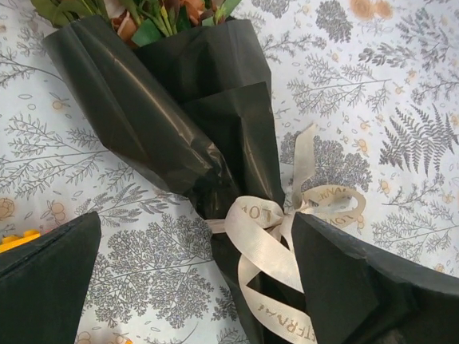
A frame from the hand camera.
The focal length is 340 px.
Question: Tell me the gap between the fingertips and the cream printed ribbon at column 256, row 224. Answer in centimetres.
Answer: approx. 11.8 cm

